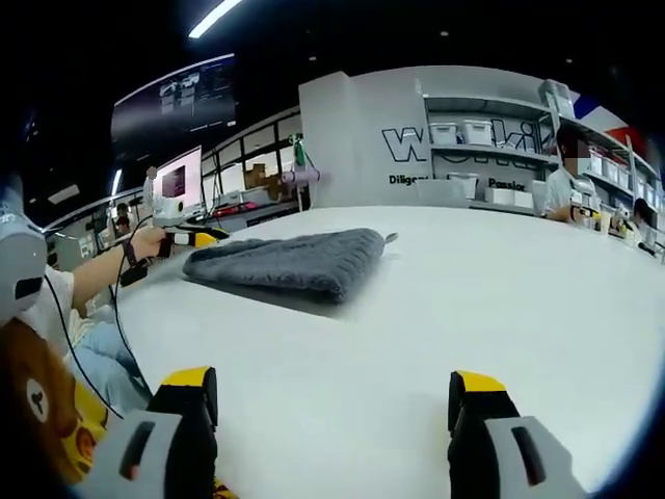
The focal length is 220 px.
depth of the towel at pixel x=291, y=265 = 27.1 cm
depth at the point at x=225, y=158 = 439.2 cm
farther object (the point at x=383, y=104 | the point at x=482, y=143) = The point at x=383, y=104
